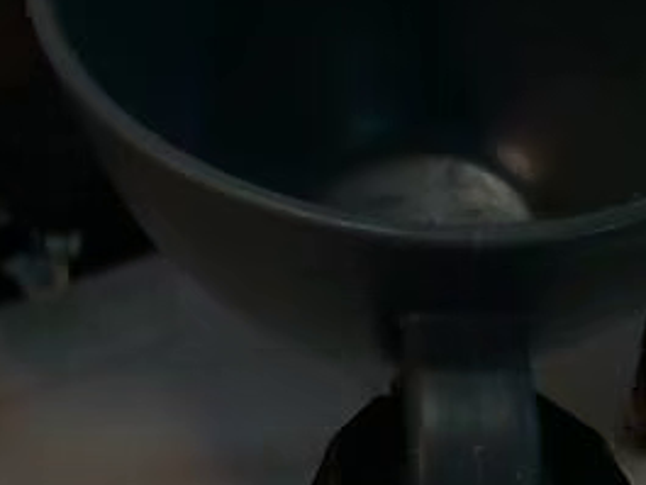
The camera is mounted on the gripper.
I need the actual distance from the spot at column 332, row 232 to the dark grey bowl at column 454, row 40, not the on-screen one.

Approx. 8.7 centimeters.

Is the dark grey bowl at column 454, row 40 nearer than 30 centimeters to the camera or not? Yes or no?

Yes.

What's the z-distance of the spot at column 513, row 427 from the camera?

Approx. 8.5 centimeters.

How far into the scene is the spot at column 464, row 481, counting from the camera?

Approx. 8.3 centimeters.

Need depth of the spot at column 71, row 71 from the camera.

Approx. 8.9 centimeters.

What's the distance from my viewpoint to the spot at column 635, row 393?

Approx. 100.4 centimeters.

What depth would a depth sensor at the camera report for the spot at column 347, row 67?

Approx. 15.8 centimeters.

